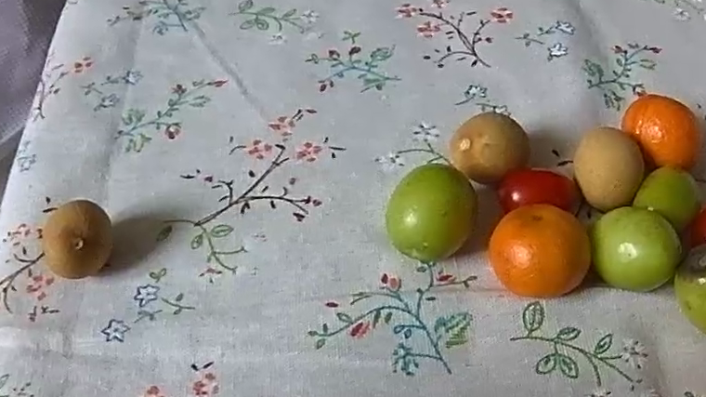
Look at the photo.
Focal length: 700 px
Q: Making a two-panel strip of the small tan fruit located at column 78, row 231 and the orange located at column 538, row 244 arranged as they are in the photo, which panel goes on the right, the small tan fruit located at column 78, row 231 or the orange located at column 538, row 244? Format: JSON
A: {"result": "the orange"}
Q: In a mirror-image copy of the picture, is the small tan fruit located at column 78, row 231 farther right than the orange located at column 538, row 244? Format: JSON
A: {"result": "yes"}
